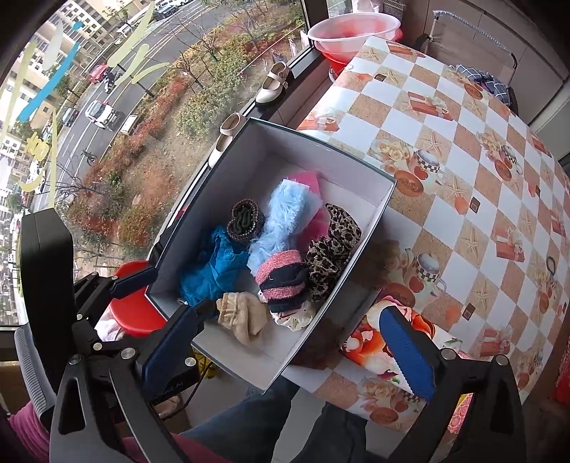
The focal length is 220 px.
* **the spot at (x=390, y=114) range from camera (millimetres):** 317
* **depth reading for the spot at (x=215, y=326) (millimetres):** 303
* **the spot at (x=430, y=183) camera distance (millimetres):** 290
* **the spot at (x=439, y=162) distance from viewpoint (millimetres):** 290
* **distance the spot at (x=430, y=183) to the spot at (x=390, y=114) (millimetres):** 148
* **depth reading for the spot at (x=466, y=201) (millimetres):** 272
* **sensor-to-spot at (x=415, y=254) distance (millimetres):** 284
